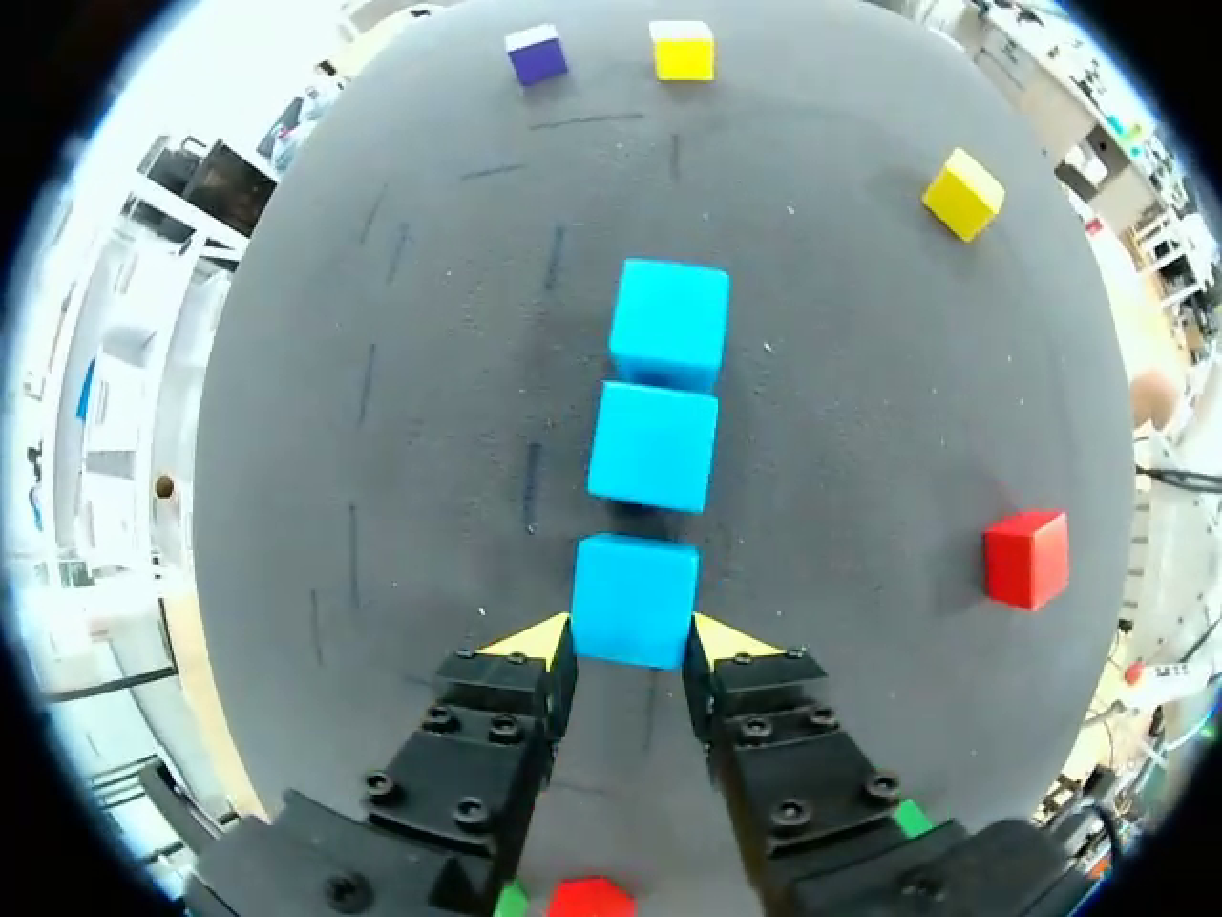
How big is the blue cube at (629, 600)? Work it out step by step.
True span ≈ 3.1 cm
Edge pixels: (574, 594), (693, 608)
Apparent span = sqrt((693 - 574)^2 + (608 - 594)^2) = 120 px
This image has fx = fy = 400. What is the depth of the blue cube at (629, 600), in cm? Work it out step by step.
Depth = focal length * true span / apparent span = 400 * 3.1 / 120 = 10.3 cm
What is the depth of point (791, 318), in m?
0.128
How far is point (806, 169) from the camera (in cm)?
13.2
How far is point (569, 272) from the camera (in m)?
0.138
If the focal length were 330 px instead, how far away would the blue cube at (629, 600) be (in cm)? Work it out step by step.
Depth = focal length * true span / apparent span = 330 * 3.1 / 120 = 8.5 cm
